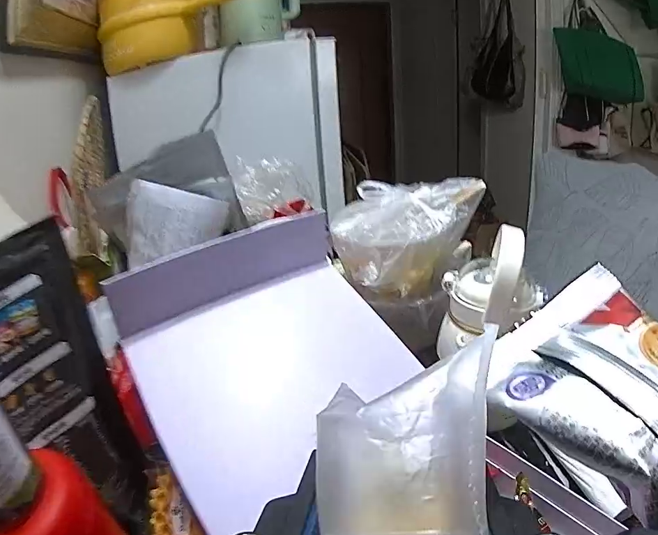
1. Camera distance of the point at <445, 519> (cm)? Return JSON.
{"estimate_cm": 6.9}
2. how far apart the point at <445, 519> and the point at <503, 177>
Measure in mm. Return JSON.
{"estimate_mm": 2393}
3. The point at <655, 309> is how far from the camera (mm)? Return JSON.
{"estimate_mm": 451}
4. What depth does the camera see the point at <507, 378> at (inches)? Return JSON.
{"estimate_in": 4.1}
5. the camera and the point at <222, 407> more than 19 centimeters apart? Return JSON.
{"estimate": true}
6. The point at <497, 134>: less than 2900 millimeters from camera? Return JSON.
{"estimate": true}
